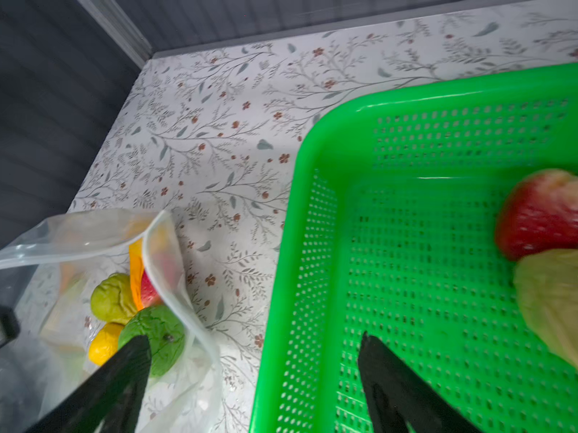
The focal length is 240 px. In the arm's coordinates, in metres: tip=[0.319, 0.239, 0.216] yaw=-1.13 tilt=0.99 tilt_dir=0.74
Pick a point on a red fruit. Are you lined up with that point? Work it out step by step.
Red fruit: at (543, 206)
Where the gripper would land if lowered vertically: (328, 340)
Offset right in the picture ≈ 0.183 m
Offset up in the picture ≈ 0.086 m
Picture right, in the arm's axes = (cos(yaw), sin(yaw)) = (cos(-1.13), sin(-1.13)) = (0.427, -0.904)
Picture up, in the arm's axes = (-sin(yaw), cos(yaw)) = (0.904, 0.427)
Move = offset right * picture right + offset up * picture up = 0.183 * (0.427, -0.904) + 0.086 * (0.904, 0.427) = (0.156, -0.129) m
Target = tip + move = (0.319, 0.239) + (0.156, -0.129) = (0.475, 0.110) m
Distance to move = sqrt(0.156^2 + (-0.129)^2) = 0.202 m
Lined up (within 0.02 m)? 0.202 >= 0.02, so no
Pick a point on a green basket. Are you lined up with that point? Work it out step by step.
Green basket: at (413, 161)
Where the gripper would land if lowered vertically: (328, 340)
Offset right in the picture ≈ 0.116 m
Offset up in the picture ≈ 0.162 m
Picture right, in the arm's axes = (cos(yaw), sin(yaw)) = (cos(-1.13), sin(-1.13)) = (0.427, -0.904)
Picture up, in the arm's axes = (-sin(yaw), cos(yaw)) = (0.904, 0.427)
Move = offset right * picture right + offset up * picture up = 0.116 * (0.427, -0.904) + 0.162 * (0.904, 0.427) = (0.196, -0.036) m
Target = tip + move = (0.319, 0.239) + (0.196, -0.036) = (0.515, 0.203) m
Distance to move = sqrt(0.196^2 + (-0.036)^2) = 0.199 m
Lined up (within 0.02 m)? 0.199 >= 0.02, so no
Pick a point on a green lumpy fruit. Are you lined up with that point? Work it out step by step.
Green lumpy fruit: at (155, 323)
Where the gripper would land if lowered vertically: (328, 340)
Offset right in the picture ≈ -0.175 m
Offset up in the picture ≈ 0.017 m
Picture right, in the arm's axes = (cos(yaw), sin(yaw)) = (cos(-1.13), sin(-1.13)) = (0.427, -0.904)
Picture up, in the arm's axes = (-sin(yaw), cos(yaw)) = (0.904, 0.427)
Move = offset right * picture right + offset up * picture up = -0.175 * (0.427, -0.904) + 0.017 * (0.904, 0.427) = (-0.059, 0.165) m
Target = tip + move = (0.319, 0.239) + (-0.059, 0.165) = (0.260, 0.404) m
Distance to move = sqrt((-0.059)^2 + 0.165^2) = 0.175 m
Lined up (within 0.02 m)? 0.175 >= 0.02, so no
